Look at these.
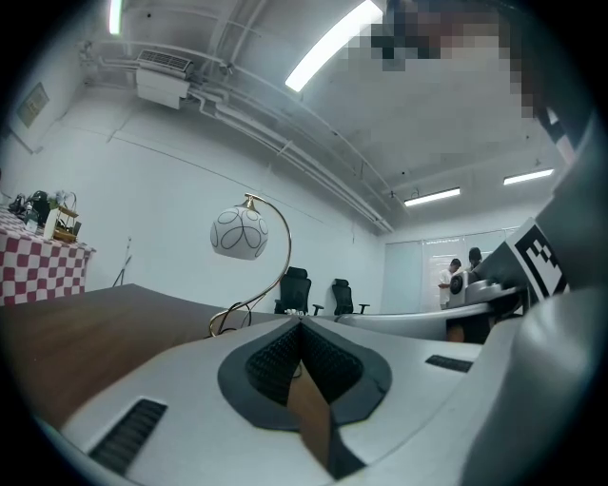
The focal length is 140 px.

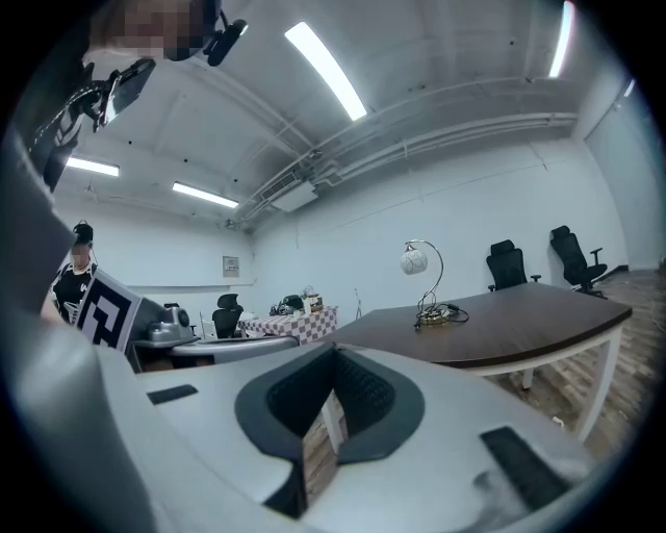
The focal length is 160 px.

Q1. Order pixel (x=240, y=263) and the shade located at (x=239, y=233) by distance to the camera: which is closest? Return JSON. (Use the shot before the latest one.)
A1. {"value": "shade located at (x=239, y=233)"}

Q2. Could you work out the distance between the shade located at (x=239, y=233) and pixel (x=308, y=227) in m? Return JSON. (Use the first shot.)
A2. {"value_m": 2.30}

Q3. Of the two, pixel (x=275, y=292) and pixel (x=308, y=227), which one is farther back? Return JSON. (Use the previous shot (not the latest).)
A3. {"value": "pixel (x=308, y=227)"}

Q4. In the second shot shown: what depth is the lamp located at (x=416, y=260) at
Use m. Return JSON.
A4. {"value_m": 0.65}

